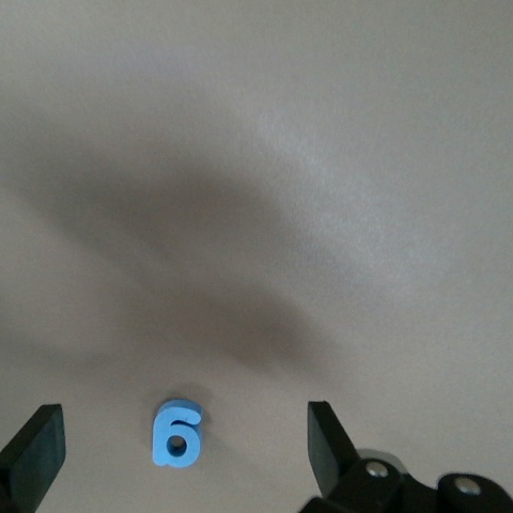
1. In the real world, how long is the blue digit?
34 mm.
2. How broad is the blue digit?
23 mm.
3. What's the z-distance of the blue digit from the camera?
206 mm.
